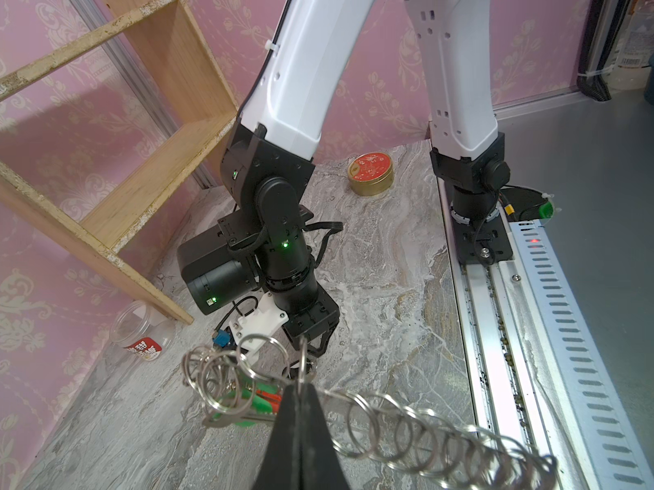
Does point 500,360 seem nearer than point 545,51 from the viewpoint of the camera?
Yes

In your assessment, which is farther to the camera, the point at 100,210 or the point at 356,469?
the point at 100,210

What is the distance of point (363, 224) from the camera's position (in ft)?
1.87

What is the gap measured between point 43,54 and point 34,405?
672mm

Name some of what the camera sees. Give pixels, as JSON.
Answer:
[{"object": "keyring", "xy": [217, 378]}]

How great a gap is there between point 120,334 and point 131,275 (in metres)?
0.15

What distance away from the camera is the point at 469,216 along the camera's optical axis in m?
0.47

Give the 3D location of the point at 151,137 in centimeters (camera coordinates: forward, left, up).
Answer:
(75.7, 51.9, 29.7)

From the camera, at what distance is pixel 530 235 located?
1.468 ft

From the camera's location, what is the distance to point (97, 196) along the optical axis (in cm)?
60.8

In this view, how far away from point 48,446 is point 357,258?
0.66m

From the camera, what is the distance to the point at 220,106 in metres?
0.60

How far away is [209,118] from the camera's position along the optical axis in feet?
2.09

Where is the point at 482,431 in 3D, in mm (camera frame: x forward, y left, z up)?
(313, -163, -185)

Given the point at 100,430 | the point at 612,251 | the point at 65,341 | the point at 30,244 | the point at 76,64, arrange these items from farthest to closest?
the point at 76,64
the point at 65,341
the point at 30,244
the point at 100,430
the point at 612,251

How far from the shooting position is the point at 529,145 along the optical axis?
0.56m

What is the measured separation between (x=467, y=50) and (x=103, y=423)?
0.74 meters

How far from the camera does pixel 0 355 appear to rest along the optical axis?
0.44 metres
